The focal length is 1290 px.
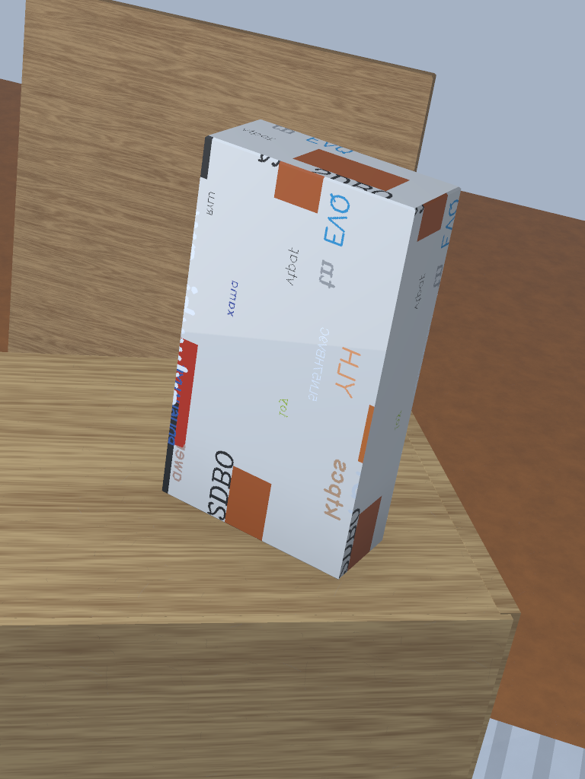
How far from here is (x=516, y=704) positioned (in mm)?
2471

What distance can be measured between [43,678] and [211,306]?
0.512 feet

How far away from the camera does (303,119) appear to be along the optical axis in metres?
2.493

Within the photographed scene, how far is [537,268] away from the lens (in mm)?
4497

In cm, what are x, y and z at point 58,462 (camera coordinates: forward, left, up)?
(56.7, 10.3, -3.2)

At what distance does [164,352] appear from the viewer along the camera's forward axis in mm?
2810

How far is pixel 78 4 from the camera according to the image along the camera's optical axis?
252.8 cm

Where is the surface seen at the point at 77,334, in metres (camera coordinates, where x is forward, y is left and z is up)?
(2.856, 0.477, 0.122)

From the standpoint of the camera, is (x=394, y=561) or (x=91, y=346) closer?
(x=394, y=561)

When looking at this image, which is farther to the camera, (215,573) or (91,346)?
(91,346)

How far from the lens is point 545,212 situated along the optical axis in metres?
5.030

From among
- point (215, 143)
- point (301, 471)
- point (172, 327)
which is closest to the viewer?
point (215, 143)

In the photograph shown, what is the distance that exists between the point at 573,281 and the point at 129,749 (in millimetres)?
4091

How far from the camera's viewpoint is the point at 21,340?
290.7 centimetres

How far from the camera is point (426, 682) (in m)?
0.525

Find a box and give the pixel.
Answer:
(303, 338)

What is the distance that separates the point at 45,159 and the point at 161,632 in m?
2.331

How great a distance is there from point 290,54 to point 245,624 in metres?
2.087
